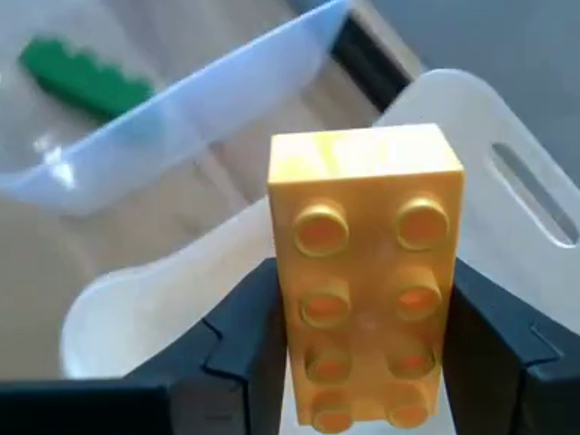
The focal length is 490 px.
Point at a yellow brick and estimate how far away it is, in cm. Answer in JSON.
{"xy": [371, 272], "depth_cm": 8.3}
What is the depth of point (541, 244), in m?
0.23
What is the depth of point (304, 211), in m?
0.08
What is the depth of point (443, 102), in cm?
22.3
